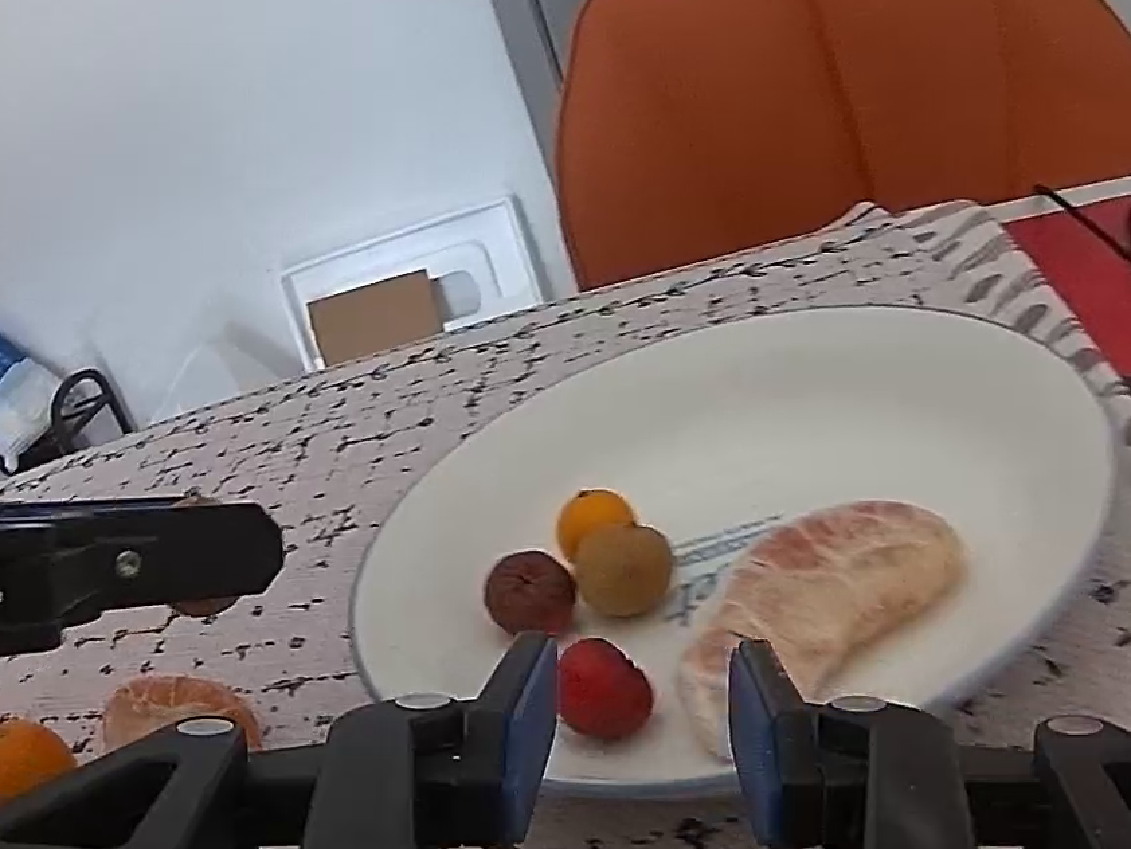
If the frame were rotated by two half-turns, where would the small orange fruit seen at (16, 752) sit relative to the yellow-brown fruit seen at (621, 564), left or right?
left
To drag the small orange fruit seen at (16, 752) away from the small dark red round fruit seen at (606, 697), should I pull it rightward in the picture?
no
